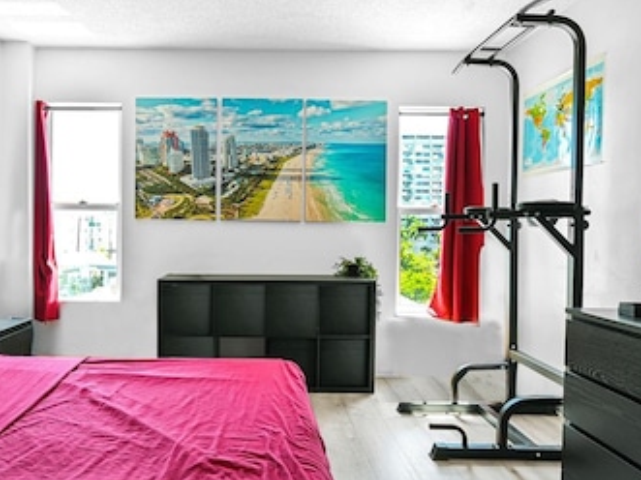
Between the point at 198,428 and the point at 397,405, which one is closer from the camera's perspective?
the point at 198,428

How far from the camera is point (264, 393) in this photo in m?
2.02

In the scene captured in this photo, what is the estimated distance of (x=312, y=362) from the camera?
4.16m

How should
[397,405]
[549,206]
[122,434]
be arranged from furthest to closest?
1. [397,405]
2. [549,206]
3. [122,434]

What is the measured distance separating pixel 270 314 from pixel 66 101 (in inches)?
90.4

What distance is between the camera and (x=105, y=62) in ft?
14.2

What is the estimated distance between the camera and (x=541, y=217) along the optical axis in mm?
2859

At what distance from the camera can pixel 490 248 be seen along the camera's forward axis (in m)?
4.70

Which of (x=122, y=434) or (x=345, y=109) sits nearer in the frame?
(x=122, y=434)

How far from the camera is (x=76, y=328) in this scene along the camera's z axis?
4.31 meters

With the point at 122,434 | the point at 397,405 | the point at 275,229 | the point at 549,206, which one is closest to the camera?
the point at 122,434

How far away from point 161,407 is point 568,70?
128 inches

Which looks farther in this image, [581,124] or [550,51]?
[550,51]

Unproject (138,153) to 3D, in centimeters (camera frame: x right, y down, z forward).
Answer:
(-143, -67, 433)

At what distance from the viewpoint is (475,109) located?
15.1 feet

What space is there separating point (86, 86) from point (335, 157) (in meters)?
2.03

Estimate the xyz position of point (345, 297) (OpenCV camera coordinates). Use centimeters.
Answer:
(16, 41, 417)

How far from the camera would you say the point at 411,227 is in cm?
467

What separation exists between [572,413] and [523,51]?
293 cm

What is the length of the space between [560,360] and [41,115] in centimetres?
402

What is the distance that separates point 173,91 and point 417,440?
3039mm

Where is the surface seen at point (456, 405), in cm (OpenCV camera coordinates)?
(82, 103, 366)

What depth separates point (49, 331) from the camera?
4266 mm
